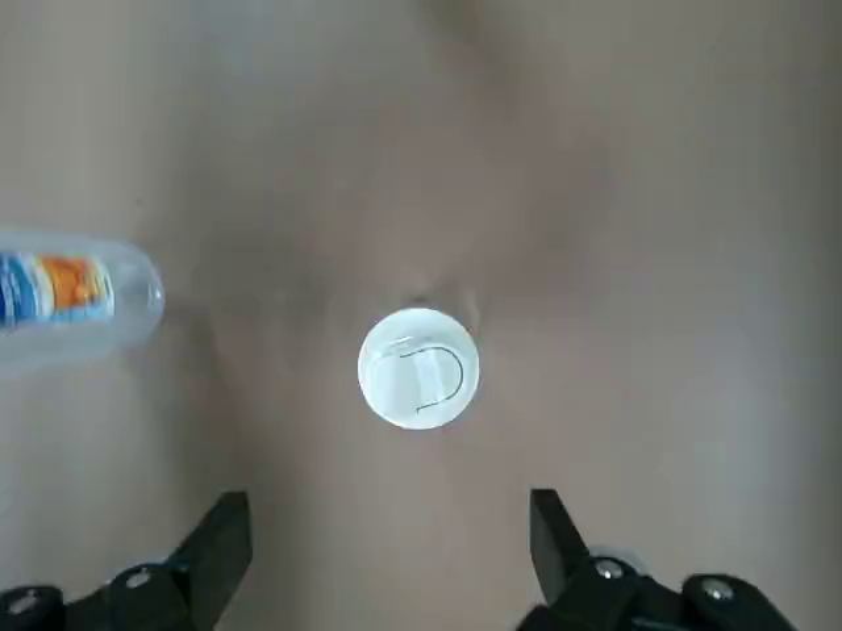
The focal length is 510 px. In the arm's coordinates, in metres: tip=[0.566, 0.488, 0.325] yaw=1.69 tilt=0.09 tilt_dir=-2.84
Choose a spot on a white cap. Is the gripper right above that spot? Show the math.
White cap: pixel (419, 358)
Where the gripper would land: (420, 367)
Offset right in the image ≈ 0.006 m
Offset up in the image ≈ 0.036 m
Image right, in the arm's axes = (cos(yaw), sin(yaw)) = (cos(1.69), sin(1.69)) = (-0.119, 0.993)
Image up, in the arm's axes = (-sin(yaw), cos(yaw)) = (-0.993, -0.119)
Move = offset right × image right + offset up × image up = 0.006 × (-0.119, 0.993) + 0.036 × (-0.993, -0.119) = (-0.036, 0.002) m
Goal = tip + move = (0.566, 0.488) + (-0.036, 0.002) = (0.530, 0.490) m
Length of the move = √((-0.036)² + 0.002²) = 0.036 m
Lined up (within 0.02 m)? 0.036 ≥ 0.02, so no
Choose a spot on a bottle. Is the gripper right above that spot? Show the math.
Bottle: pixel (80, 296)
Where the gripper would land: (420, 367)
Offset right in the image ≈ -0.236 m
Offset up in the image ≈ 0.066 m
Image right, in the arm's axes = (cos(yaw), sin(yaw)) = (cos(1.69), sin(1.69)) = (-0.119, 0.993)
Image up, in the arm's axes = (-sin(yaw), cos(yaw)) = (-0.993, -0.119)
Move = offset right × image right + offset up × image up = -0.236 × (-0.119, 0.993) + 0.066 × (-0.993, -0.119) = (-0.037, -0.242) m
Goal = tip + move = (0.566, 0.488) + (-0.037, -0.242) = (0.529, 0.246) m
Length of the move = √((-0.037)² + (-0.242)²) = 0.245 m
Lined up (within 0.02 m)? 0.245 ≥ 0.02, so no
